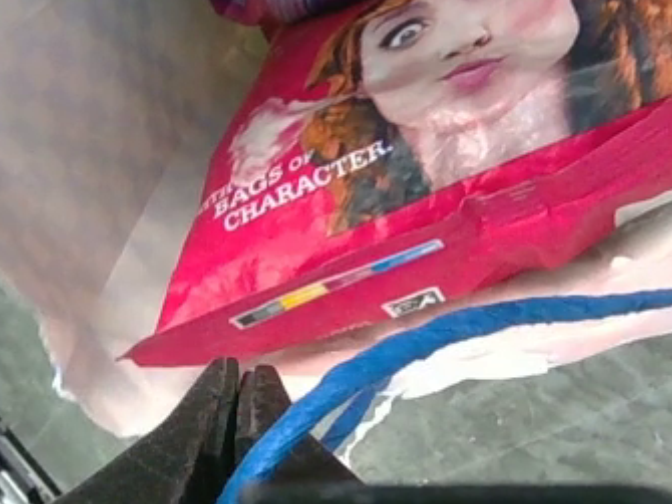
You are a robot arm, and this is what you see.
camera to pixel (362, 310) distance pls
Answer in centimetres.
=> about 20.3 cm
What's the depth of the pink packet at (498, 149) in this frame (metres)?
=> about 0.178 m
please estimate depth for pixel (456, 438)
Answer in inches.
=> about 14.2 in
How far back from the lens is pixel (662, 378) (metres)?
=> about 0.331 m
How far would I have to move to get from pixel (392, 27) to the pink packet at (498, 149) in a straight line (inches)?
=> about 2.1 in
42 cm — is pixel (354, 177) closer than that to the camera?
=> yes
